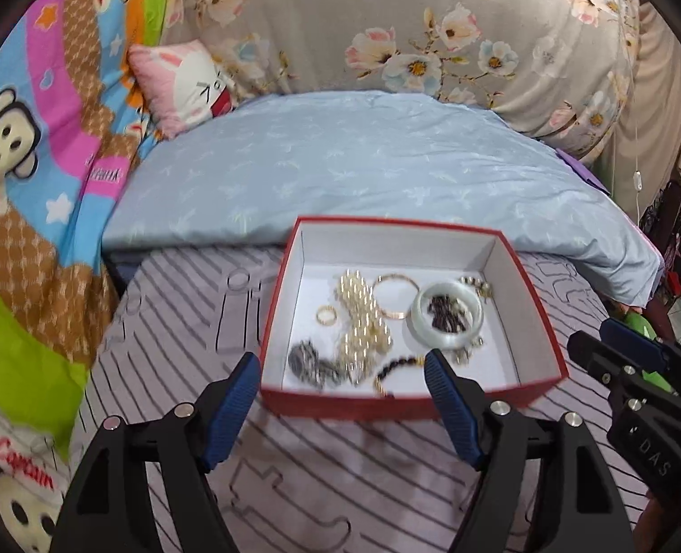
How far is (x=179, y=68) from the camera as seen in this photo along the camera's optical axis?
0.530 m

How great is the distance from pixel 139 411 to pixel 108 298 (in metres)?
0.212

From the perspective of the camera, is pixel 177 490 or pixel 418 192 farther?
pixel 418 192

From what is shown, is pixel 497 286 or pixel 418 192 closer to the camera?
pixel 497 286

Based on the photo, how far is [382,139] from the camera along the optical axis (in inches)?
21.76

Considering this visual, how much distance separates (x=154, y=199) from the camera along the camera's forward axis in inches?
14.46

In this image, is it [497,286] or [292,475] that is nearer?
[292,475]

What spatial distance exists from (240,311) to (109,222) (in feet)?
1.014

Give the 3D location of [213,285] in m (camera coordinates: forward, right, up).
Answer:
(0.291, -0.144, -0.010)

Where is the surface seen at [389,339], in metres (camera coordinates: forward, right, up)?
(0.229, 0.041, -0.054)

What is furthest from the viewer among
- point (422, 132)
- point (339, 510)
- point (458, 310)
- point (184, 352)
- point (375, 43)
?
point (375, 43)

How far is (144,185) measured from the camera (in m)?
0.406

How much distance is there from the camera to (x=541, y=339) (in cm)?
19.0

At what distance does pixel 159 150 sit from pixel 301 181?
0.471 m

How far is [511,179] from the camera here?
1.539 feet

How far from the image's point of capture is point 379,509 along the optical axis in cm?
14.5

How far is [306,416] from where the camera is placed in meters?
0.190

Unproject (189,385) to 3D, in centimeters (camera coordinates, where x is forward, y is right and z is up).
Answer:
(20.5, -13.4, -9.6)

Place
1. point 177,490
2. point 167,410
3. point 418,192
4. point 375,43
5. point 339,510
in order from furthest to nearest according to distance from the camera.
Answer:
point 375,43
point 418,192
point 167,410
point 339,510
point 177,490

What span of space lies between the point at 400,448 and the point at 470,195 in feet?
1.219

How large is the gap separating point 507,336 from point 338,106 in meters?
0.829

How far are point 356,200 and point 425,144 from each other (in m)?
0.327

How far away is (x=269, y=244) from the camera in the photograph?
1.093 ft
